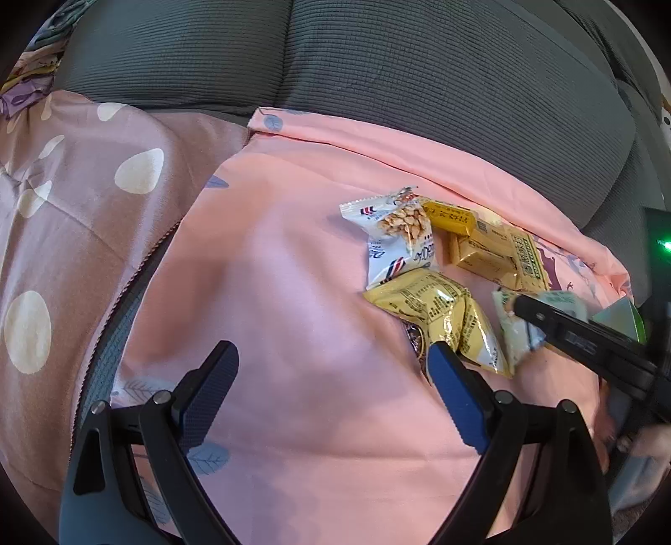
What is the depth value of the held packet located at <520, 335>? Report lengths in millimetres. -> 144
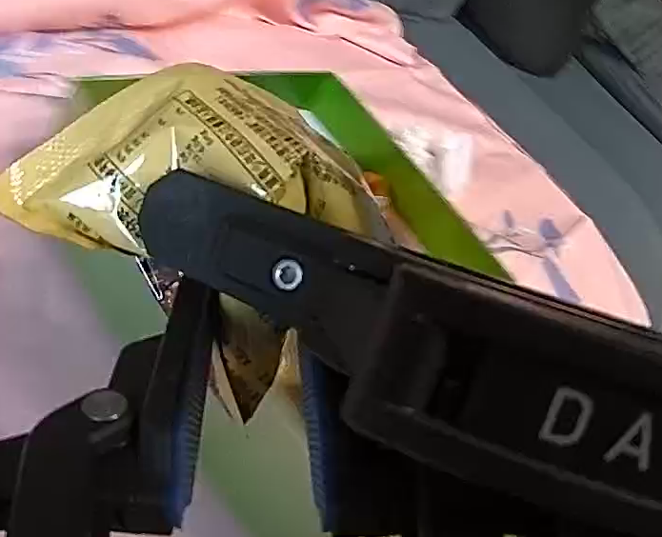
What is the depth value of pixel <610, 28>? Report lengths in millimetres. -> 1167
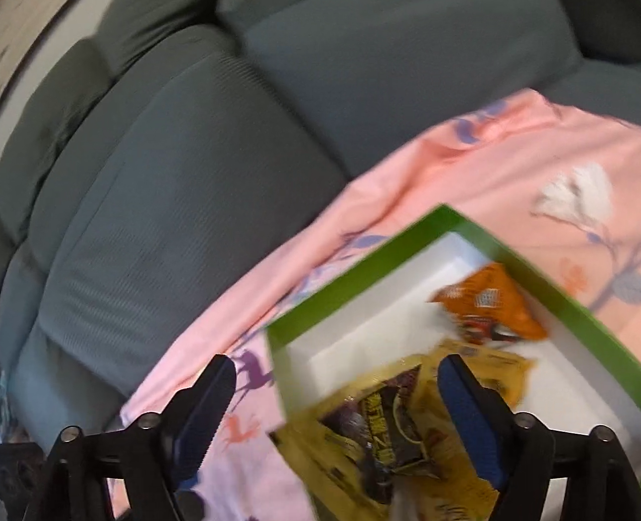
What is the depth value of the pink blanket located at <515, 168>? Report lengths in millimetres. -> 307
